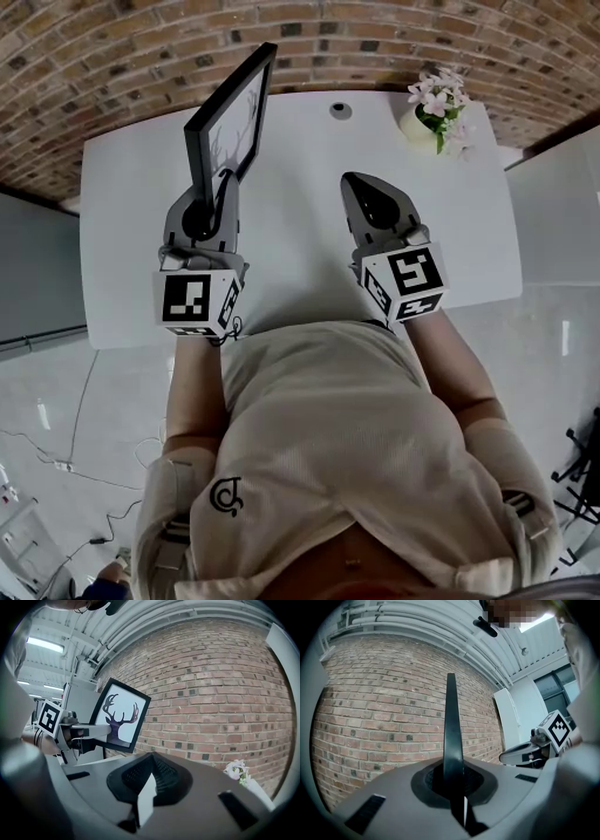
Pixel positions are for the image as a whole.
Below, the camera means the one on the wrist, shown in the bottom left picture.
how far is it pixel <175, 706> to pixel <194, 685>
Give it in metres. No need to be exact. They're about 0.19 m apart.
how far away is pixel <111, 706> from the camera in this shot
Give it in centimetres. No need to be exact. Depth: 18 cm.
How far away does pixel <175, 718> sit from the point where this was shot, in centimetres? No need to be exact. Maybe 46 cm.
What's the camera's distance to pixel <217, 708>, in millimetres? Close to 325 mm.
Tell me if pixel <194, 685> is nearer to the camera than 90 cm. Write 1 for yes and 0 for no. 1
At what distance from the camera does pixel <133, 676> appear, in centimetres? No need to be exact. Looks like 72 cm.
